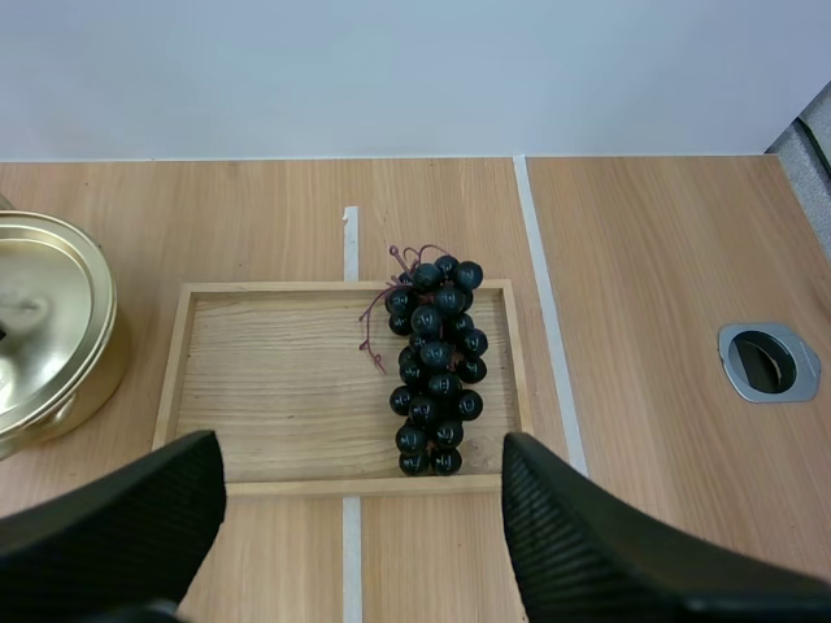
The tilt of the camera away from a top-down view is 26 deg.
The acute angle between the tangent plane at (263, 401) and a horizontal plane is 0 deg.
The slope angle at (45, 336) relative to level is 9 deg.
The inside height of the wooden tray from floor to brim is 0.6 inches.
